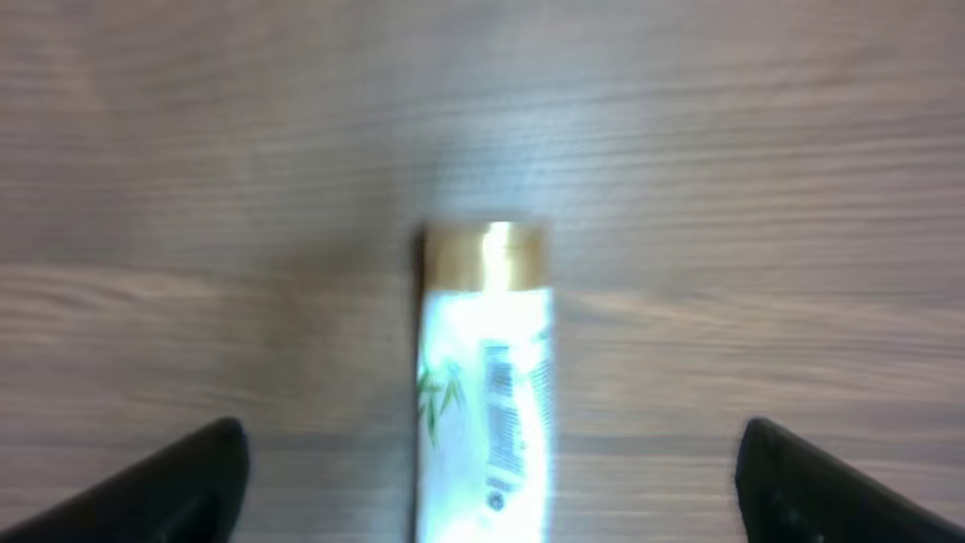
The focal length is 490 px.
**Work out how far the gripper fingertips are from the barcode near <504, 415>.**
88 mm

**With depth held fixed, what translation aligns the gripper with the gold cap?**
right: 1 mm, up: 2 mm

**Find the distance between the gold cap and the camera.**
172 mm

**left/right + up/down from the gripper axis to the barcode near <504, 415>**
right: 8 mm, down: 54 mm

